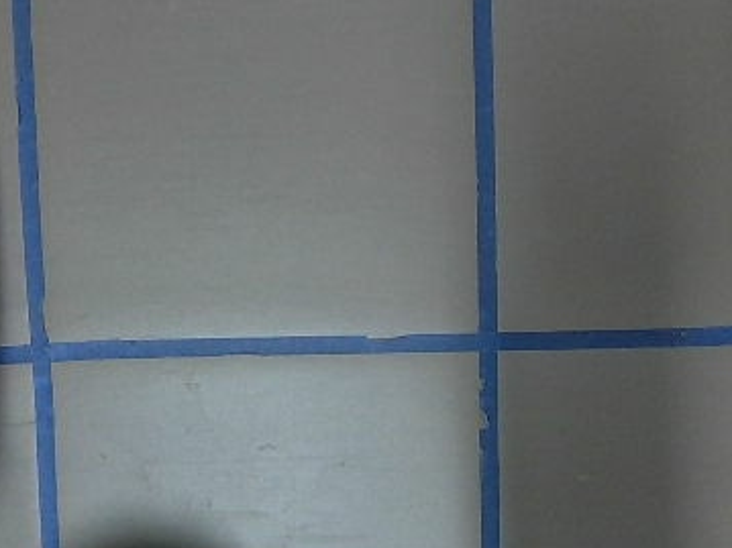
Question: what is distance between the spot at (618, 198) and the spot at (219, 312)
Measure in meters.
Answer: The distance is about 0.22 m.

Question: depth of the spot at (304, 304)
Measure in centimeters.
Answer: Roughly 50 cm from the viewpoint.

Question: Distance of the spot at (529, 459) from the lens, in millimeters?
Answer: The spot at (529, 459) sits about 498 mm away.

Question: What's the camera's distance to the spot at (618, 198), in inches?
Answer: The depth is 19 in.

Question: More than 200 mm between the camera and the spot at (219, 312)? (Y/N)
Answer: Y

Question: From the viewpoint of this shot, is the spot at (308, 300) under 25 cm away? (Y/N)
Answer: N

